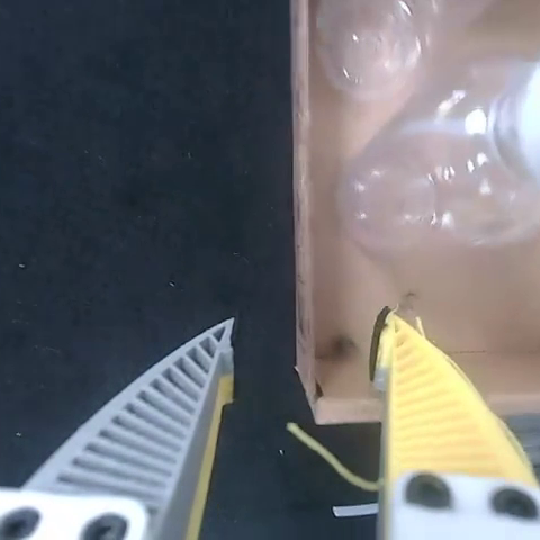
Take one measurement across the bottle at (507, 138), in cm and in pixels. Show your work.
Physical size: about 6.8 cm
Edges: (491, 63), (529, 235)
Size in the image = sqrt((529 - 491)^2 + (235 - 63)^2) = 176 px
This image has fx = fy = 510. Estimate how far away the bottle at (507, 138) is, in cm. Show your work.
Distance from the camera = focal length * physical size / size in the image = 510 * 6.8 / 176 = 19.7 cm
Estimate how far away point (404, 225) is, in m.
0.194
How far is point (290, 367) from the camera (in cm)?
19.5
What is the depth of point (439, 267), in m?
0.193
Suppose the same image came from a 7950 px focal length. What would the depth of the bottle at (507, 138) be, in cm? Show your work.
Distance from the camera = focal length * physical size / size in the image = 7950 * 6.8 / 176 = 307.2 cm
